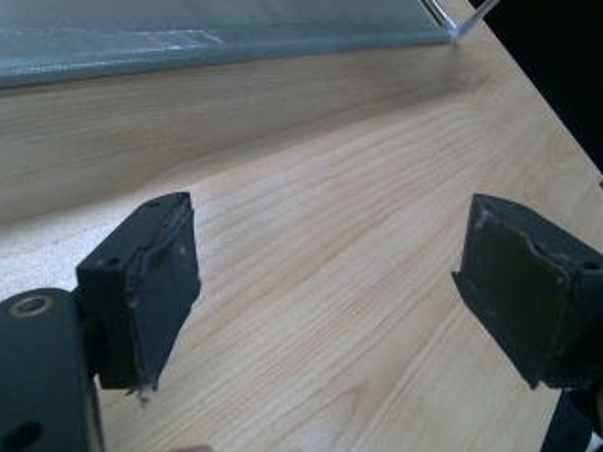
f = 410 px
Along the viewing direction, how far away is point column 117, row 78, in centimetres? Just the number. Answer: 18.9
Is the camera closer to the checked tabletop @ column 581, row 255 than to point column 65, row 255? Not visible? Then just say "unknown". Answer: unknown
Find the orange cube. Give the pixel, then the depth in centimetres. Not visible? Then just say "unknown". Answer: unknown
Quick check: how far is point column 83, row 172 from the wooden tabletop @ column 330, row 234, in centimetres? Just the number. Not visible? Then just say "unknown". Answer: 11.8
